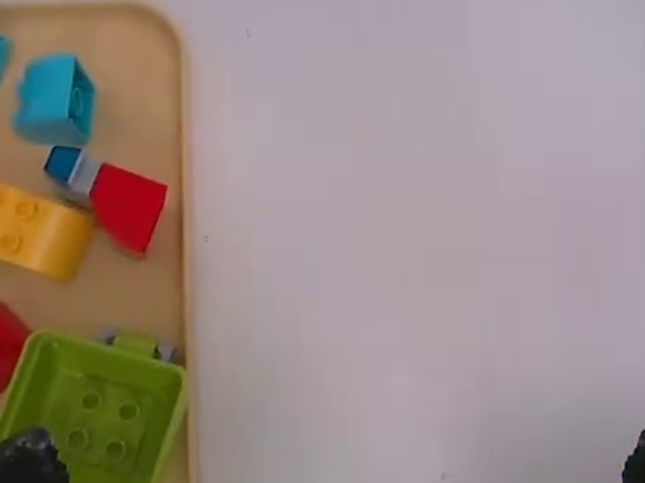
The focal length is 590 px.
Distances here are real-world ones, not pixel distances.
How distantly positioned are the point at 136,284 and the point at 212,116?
3.66 inches

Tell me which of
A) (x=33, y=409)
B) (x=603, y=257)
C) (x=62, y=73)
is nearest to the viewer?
(x=33, y=409)

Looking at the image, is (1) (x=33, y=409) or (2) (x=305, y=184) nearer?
(1) (x=33, y=409)

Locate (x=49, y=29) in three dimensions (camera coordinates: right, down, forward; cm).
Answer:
(-14.3, -11.1, 31.1)

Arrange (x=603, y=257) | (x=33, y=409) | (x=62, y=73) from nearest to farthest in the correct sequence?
(x=33, y=409)
(x=62, y=73)
(x=603, y=257)

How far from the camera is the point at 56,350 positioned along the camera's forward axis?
0.24 m

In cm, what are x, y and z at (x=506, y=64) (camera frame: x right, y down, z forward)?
(10.1, -9.7, 32.0)

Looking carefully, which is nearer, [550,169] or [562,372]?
[562,372]

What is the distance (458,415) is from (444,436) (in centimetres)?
1.2

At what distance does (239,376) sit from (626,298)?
0.20 metres

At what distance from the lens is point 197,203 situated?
11.61 inches

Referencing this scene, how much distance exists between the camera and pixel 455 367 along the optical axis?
28.3cm

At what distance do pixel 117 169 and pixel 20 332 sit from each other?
84 mm

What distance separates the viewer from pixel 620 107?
318 millimetres

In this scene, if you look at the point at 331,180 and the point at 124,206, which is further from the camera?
the point at 331,180

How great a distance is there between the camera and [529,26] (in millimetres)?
327

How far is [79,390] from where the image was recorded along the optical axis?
25.0 cm

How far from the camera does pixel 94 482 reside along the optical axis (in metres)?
0.24

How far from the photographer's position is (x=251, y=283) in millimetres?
287

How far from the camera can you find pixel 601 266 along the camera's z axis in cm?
29.8

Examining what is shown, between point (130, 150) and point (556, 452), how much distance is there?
25.6 centimetres

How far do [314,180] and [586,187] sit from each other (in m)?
0.14

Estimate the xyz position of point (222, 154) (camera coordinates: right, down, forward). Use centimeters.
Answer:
(-5.0, -4.4, 30.1)
